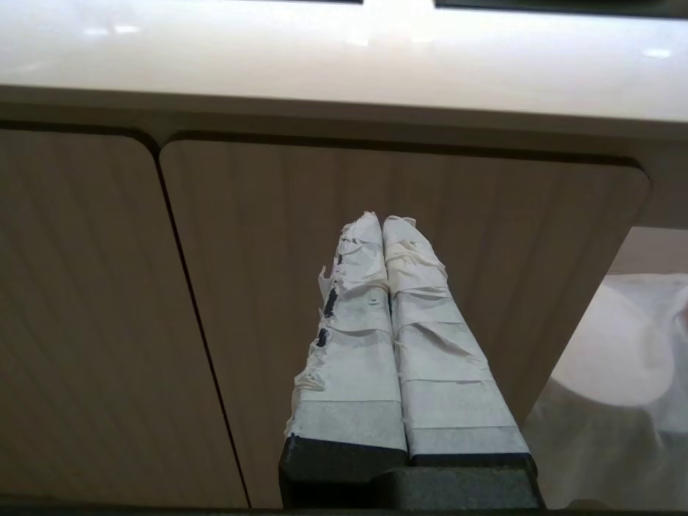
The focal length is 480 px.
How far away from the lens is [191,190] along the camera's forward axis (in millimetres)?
420

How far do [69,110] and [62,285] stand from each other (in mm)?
208

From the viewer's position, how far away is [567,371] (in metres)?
0.692

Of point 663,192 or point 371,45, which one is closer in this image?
point 663,192

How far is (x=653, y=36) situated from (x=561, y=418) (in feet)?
1.605

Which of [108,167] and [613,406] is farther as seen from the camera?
[613,406]

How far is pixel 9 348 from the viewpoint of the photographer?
591 mm

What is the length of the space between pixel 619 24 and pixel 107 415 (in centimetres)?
82.4

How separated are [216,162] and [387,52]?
0.190 meters

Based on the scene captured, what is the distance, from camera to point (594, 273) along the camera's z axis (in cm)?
45.7

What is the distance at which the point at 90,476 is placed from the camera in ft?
2.733

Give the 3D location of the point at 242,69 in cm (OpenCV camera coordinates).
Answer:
(-8.6, -15.8, 40.4)

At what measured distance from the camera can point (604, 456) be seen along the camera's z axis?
702 mm

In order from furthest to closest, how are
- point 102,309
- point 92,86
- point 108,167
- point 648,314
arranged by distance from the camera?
point 648,314 → point 102,309 → point 108,167 → point 92,86

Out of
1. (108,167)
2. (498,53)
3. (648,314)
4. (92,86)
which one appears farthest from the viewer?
(648,314)

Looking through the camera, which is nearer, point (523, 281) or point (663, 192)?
point (663, 192)

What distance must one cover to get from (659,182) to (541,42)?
18.6 centimetres

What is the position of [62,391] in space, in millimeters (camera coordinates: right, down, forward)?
(-385, 183, 651)

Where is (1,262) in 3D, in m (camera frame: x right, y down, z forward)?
(-0.354, 0.005, 0.492)

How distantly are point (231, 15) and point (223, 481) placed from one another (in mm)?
711

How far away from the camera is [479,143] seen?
0.387 metres

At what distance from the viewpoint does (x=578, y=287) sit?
470 millimetres

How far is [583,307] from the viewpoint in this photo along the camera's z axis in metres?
0.487
